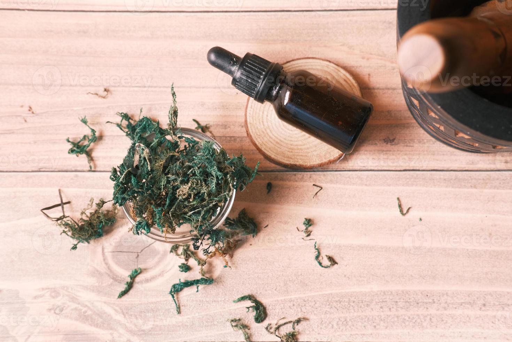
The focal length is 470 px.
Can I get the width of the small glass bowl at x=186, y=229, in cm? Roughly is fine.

Roughly 6 cm.

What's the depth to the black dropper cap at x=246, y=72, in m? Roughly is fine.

The depth is 0.25 m.

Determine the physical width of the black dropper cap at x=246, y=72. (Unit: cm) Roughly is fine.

2 cm

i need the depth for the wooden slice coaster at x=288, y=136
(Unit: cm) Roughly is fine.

28 cm.

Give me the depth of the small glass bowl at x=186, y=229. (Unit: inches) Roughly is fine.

About 11 in from the camera.

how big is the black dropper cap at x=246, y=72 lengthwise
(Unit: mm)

It's about 39 mm long.

